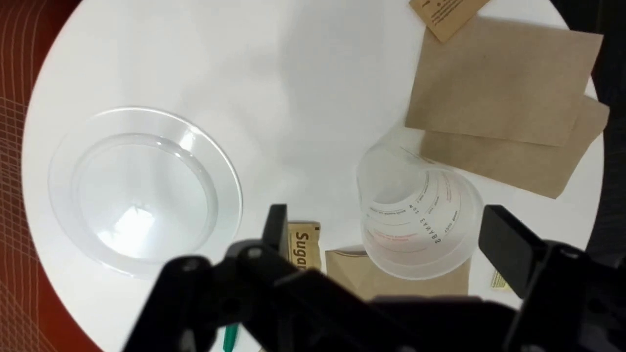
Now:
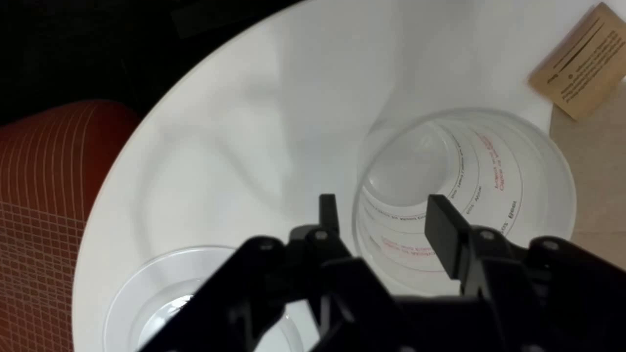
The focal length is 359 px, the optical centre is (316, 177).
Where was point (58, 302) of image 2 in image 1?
[2, 181]
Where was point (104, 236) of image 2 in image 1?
[51, 83]
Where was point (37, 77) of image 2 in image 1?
out of view
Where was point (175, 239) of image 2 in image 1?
[114, 95]
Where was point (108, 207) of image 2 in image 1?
[56, 57]
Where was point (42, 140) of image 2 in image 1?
out of view
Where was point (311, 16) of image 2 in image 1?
out of view
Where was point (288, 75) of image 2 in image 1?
out of view
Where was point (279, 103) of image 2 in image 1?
out of view
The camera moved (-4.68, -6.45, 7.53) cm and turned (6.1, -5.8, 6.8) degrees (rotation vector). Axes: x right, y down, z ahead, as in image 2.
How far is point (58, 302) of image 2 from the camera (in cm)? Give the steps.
In image 1: (2, 181)
Lens distortion: small
Corrected for the turn = (2, 181) rotated by (-6.1, 5.8, -6.8) degrees = (63, 250)
Parallax in y = 250 - 302 = -52 px
Pixels from centre = 250 - 177 = 73 px
Depth = (focal length * move down - pixels from centre * move ahead) / parallax = (359 * (-6.45) - 73 * 7.53) / (-52) = (-2315.55 - 549.69) / (-52) = -2865.24 / (-52) = 55.1 cm
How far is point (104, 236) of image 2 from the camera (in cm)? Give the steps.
In image 1: (51, 83)
Lens distortion: small
Corrected for the turn = (51, 83) rotated by (-6.1, 5.8, -6.8) degrees = (101, 155)
Parallax in y = 155 - 236 = -81 px
Pixels from centre = 155 - 177 = -22 px
Depth = (focal length * move down - pixels from centre * move ahead) / parallax = (359 * (-6.45) - (-22) * 7.53) / (-81) = (-2315.55 - (-165.66)) / (-81) = -2149.89 / (-81) = 26.5 cm
